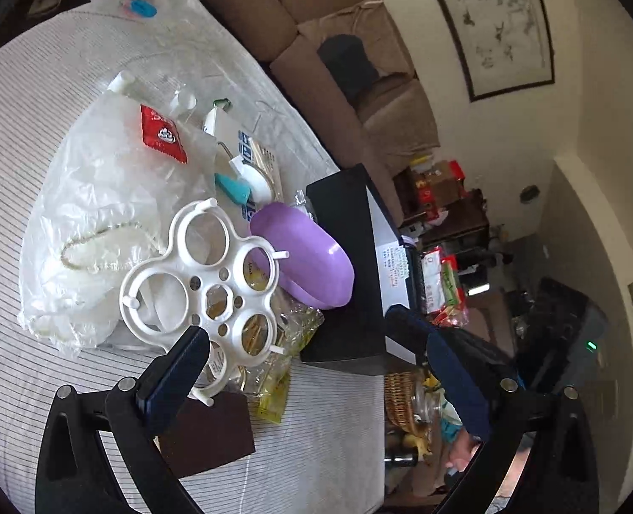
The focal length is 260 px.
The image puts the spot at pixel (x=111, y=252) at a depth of 99 millimetres.
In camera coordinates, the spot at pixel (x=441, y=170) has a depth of 2082 millimetres.
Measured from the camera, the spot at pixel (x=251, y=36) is 646 millimetres away.
